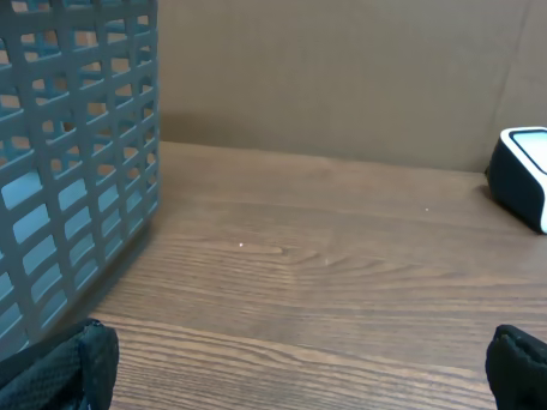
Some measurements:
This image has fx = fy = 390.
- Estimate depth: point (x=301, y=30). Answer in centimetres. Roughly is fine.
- Approx. 56 centimeters.
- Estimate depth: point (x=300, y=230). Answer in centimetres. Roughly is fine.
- Approx. 44 centimeters.
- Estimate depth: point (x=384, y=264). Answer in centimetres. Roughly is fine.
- Approx. 39 centimeters.
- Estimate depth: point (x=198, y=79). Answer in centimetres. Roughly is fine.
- Approx. 64 centimeters.
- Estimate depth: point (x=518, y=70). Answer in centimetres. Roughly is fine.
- Approx. 51 centimeters.
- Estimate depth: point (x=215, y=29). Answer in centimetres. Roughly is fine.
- Approx. 59 centimeters.
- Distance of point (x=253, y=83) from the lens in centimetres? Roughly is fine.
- Approx. 61 centimeters.
